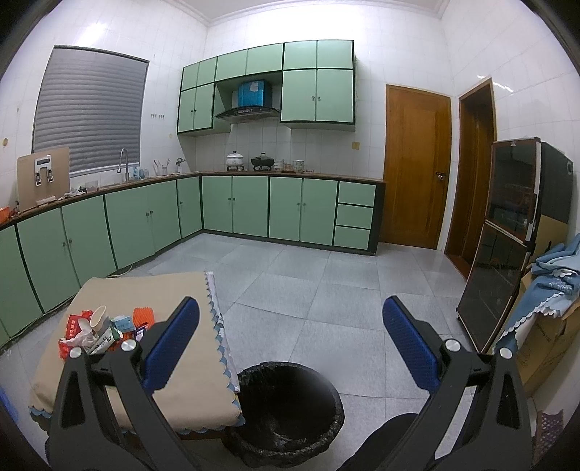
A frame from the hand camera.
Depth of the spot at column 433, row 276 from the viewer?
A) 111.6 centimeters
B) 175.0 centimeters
B
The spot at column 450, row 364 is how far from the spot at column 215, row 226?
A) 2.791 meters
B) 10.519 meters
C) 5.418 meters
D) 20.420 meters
A
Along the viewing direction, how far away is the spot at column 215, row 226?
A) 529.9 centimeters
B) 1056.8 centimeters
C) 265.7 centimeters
C
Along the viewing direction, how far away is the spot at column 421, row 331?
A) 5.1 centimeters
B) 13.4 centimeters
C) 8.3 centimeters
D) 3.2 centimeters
C
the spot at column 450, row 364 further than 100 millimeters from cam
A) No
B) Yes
A
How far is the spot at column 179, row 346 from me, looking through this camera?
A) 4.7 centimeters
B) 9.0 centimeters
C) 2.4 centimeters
B
